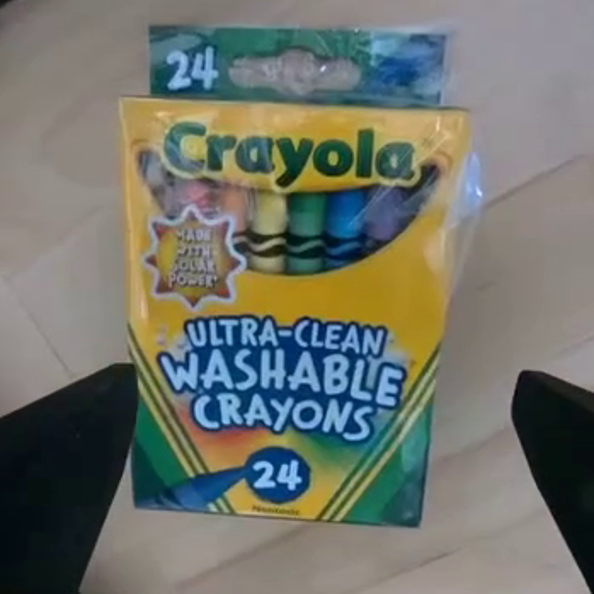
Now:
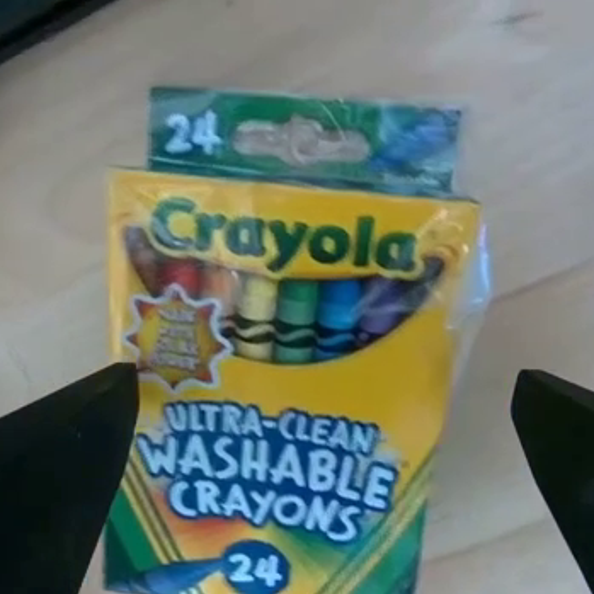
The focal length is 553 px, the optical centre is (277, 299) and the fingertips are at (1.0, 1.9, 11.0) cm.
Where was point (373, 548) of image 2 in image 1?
[386, 446]
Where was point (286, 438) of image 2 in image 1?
[301, 345]
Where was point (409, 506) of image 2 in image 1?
[418, 402]
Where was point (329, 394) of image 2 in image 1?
[339, 300]
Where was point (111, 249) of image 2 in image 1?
[126, 175]
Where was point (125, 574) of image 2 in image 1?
[154, 491]
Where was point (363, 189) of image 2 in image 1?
[362, 104]
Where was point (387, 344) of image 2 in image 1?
[391, 249]
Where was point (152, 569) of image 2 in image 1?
[180, 483]
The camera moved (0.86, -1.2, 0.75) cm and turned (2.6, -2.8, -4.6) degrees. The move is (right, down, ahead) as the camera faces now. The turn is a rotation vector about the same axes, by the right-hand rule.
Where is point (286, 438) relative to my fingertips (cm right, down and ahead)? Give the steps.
Same point in image 1: (301, 345)
Lens distortion: small
Without the rotation = (301, 345) rotated by (-2.6, 2.8, 4.6) degrees = (323, 373)
Shift in y = 373 − 438 = -65 px
Pixels from centre = 373 − 299 = 74 px
Depth = (focal length × move down − pixels from centre × move ahead) / shift = (553 × (-1.2) − 74 × 0.75) / (-65) = (-663.6 − 55.5) / (-65) = -719.1 / (-65) = 11.1 cm
Right of the camera = (x − centre x) × depth / focal length = (286 − 277) × 11.1 / 553 = 0.2 cm
Down from the camera = (y − centre y) × depth / focal length = (438 − 299) × 11.1 / 553 = 2.8 cm
From the fingertips = (right, down, depth) − fingertips = (0.2, 2.8, 11.1) − (1.0, 1.9, 11.0) = (-0.8, 0.9, 0.1) cm
Is that point where the fingertips would close? yes
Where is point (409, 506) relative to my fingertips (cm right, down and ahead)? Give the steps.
Same point in image 1: (418, 402)
Lens distortion: small
Without the rotation = (418, 402) rotated by (-2.6, 2.8, 4.6) degrees = (439, 442)
Shift in y = 442 − 506 = -64 px
Pixels from centre = 442 − 299 = 143 px
Depth = (focal length × move down − pixels from centre × move ahead) / shift = (553 × (-1.2) − 143 × 0.75) / (-64) = (-663.6 − 107.25) / (-64) = -770.85 / (-64) = 12.0 cm
Right of the camera = (x − centre x) × depth / focal length = (409 − 277) × 12.0 / 553 = 2.9 cm
Down from the camera = (y − centre y) × depth / focal length = (506 − 299) × 12.0 / 553 = 4.5 cm
From the fingertips = (right, down, depth) − fingertips = (2.9, 4.5, 12.0) − (1.0, 1.9, 11.0) = (1.9, 2.6, 1.0) cm
Is that point where the fingertips would close? no
